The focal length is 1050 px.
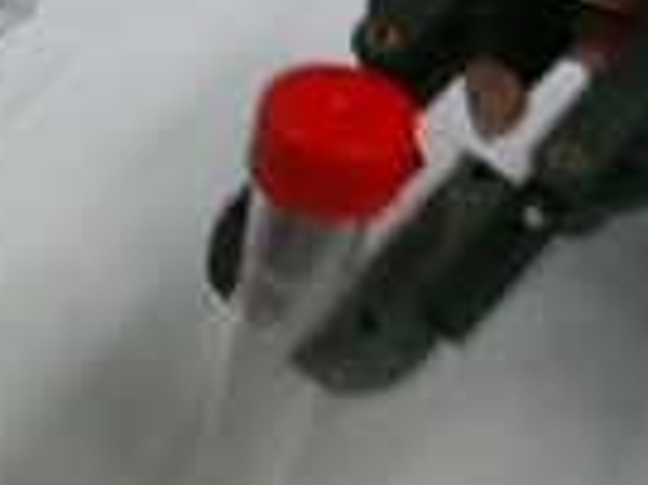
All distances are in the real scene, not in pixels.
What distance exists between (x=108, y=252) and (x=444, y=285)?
0.18 metres

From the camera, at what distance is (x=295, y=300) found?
14.7 cm

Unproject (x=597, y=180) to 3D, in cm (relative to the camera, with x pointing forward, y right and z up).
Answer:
(15.3, 3.8, 0.9)

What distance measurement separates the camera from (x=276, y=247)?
0.14 meters

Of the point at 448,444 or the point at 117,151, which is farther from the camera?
the point at 117,151

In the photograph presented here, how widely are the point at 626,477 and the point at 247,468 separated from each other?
0.516 feet

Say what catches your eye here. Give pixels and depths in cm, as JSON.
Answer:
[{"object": "tube", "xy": [304, 228], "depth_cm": 13.7}]

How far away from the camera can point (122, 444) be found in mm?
265

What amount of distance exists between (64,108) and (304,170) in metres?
0.25

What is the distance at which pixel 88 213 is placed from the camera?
1.058 feet

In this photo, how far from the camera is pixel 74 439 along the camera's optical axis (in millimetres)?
263

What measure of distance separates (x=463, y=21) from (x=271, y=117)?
64 mm

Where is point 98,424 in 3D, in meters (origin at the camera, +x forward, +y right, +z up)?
(0.268, -0.059, -0.047)

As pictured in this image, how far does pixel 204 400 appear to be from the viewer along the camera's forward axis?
0.28 meters

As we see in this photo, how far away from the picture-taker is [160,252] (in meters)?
0.32

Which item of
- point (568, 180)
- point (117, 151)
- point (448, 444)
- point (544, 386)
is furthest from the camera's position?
point (117, 151)

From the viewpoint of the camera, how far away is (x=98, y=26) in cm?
39.6

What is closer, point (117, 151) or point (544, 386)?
point (544, 386)
